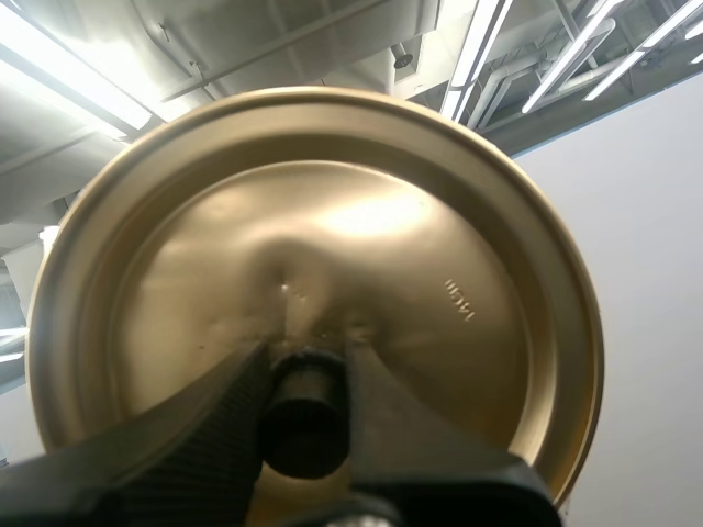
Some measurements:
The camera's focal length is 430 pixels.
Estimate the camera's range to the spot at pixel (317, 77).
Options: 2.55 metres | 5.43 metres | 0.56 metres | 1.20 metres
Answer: 2.55 metres
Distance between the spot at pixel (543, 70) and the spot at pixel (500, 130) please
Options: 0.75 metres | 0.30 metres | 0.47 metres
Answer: 0.75 metres
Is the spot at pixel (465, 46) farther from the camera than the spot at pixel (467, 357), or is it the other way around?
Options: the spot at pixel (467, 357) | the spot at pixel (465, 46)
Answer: the spot at pixel (465, 46)
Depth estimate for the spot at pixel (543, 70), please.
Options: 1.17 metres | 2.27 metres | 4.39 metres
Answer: 4.39 metres
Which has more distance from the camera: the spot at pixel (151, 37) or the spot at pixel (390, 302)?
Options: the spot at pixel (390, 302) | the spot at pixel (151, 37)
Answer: the spot at pixel (151, 37)
